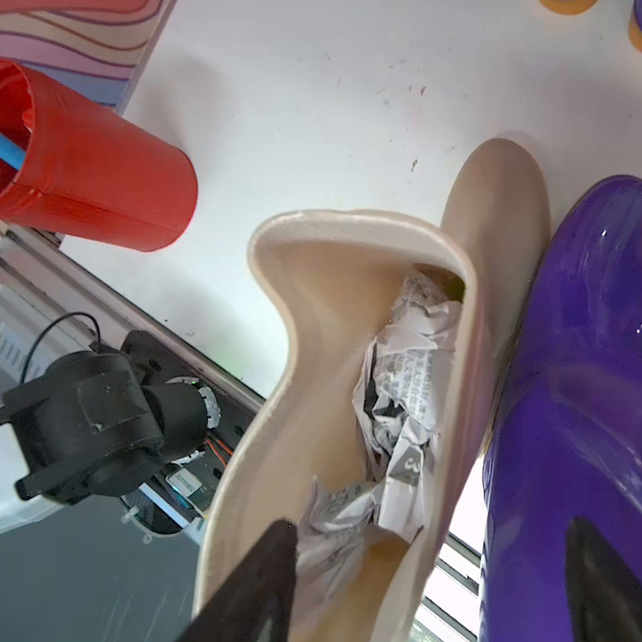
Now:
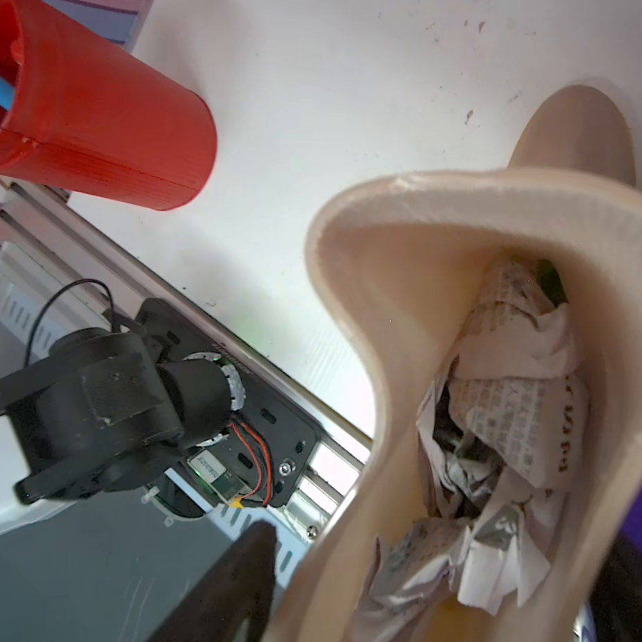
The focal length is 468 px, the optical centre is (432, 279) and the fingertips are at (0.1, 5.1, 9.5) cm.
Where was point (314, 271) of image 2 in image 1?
[257, 274]
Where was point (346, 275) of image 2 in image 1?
[279, 277]
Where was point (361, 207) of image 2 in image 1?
[282, 227]
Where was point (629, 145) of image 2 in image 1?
[543, 186]
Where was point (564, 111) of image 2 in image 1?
[486, 160]
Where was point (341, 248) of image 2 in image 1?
[273, 257]
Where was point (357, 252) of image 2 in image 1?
[285, 260]
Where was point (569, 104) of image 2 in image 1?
[490, 154]
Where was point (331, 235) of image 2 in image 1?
[262, 246]
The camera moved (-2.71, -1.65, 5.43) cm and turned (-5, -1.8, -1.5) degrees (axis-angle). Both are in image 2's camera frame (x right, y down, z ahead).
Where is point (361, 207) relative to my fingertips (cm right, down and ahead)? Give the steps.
Same point in image 1: (282, 227)
Lens distortion: small
With the camera's turn undone = (282, 227) rotated by (5, 1.8, 1.5) degrees = (298, 182)
Disparity in x = 298 − 361 = -63 px
Pixels from centre = 298 − 432 = -134 px
Depth = (focal length × move right − pixels from centre × move ahead) / disparity = (468 × (-2.71) − (-134) × 5.43) / (-63) = (-1268.28 − (-727.62)) / (-63) = -540.66 / (-63) = 8.6 cm
Right of the camera = (x − centre x) × depth / focal length = (361 − 432) × 8.6 / 468 = -1.3 cm
Down from the camera = (y − centre y) × depth / focal length = (207 − 279) × 8.6 / 468 = -1.3 cm
From the fingertips = (right, down, depth) − fingertips = (-1.3, -1.3, 8.6) − (0.1, 5.1, 9.5) = (-1.4, -6.4, -0.9) cm
Is that point where the fingertips would close? no
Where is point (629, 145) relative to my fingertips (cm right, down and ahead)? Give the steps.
Same point in image 1: (543, 186)
Lens distortion: small
With the camera's turn undone = (543, 186) rotated by (5, 1.8, 1.5) degrees = (564, 145)
Disparity in x = 564 − 629 = -65 px
Pixels from centre = 564 − 432 = 132 px
Depth = (focal length × move right − pixels from centre × move ahead) / disparity = (468 × (-2.71) − 132 × 5.43) / (-65) = (-1268.28 − 716.76) / (-65) = -1985.04 / (-65) = 30.5 cm
Right of the camera ≈ 12.9 cm
Down from the camera ≈ -8.1 cm
From the fingertips = (right, down, depth) − fingertips = (12.9, -8.1, 30.5) − (0.1, 5.1, 9.5) = (12.8, -13.2, 21.0) cm
Is that point where the fingertips would close? no
